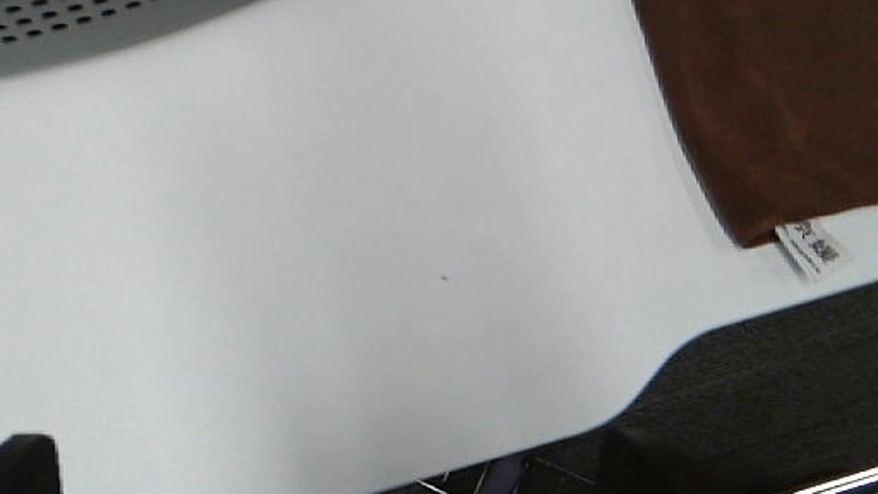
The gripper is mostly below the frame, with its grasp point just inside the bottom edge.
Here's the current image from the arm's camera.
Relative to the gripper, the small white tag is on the right.
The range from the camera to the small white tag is 34.7 cm.
